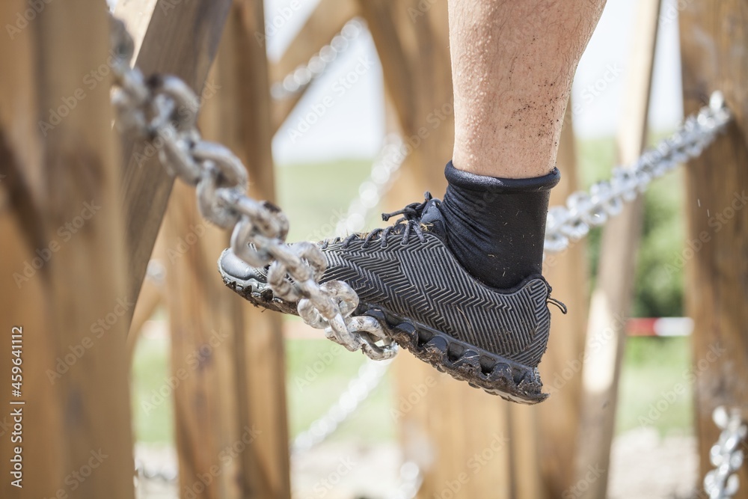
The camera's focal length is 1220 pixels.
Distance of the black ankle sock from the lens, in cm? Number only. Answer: 101.5
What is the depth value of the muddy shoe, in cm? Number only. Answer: 101.0
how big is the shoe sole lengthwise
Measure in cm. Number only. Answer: 28.4
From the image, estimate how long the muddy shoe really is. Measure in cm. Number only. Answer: 27.9
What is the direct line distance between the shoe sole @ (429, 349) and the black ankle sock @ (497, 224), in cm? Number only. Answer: 11.9
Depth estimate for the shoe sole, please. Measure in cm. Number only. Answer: 99.5
